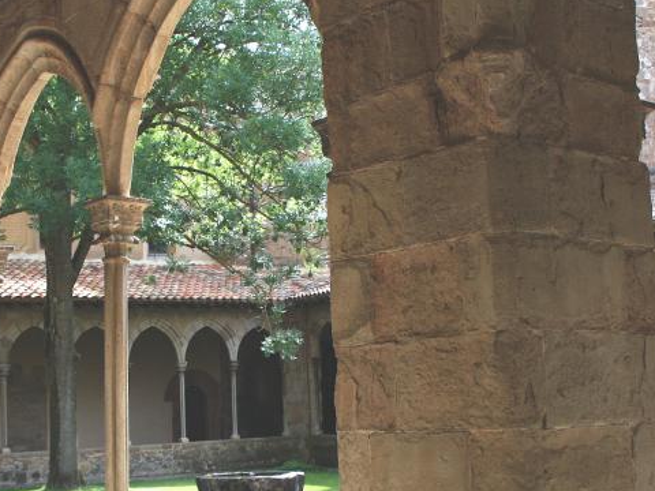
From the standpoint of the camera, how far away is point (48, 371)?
15.1 m

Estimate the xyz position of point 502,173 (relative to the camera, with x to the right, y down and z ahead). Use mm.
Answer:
(428, -175, 2787)

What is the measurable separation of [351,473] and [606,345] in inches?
29.9

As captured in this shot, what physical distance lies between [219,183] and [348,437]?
11.4 meters

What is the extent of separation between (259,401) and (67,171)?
12.1 meters

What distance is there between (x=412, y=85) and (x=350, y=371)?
79 centimetres

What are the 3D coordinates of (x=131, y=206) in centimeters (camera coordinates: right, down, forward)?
(-82, -16, 465)

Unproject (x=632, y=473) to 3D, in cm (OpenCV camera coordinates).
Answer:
(80, 60, 297)

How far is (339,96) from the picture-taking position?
3.20 metres

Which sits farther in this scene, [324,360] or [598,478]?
[324,360]

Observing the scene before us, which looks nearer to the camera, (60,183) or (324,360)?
(60,183)

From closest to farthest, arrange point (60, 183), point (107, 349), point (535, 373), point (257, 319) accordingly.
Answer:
point (535, 373) < point (107, 349) < point (60, 183) < point (257, 319)

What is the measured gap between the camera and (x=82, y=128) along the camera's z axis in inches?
520

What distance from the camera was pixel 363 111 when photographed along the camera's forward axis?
3.12 meters

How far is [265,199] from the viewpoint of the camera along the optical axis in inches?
567

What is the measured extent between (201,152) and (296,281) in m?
7.10

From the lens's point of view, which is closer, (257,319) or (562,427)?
(562,427)

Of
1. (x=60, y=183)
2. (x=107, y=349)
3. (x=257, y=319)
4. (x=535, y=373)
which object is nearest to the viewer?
(x=535, y=373)

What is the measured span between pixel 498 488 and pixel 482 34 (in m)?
1.11

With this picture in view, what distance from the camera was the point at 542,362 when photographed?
2772mm

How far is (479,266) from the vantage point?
2761 millimetres

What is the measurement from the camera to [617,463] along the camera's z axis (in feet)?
9.61

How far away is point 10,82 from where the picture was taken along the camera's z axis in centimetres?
538
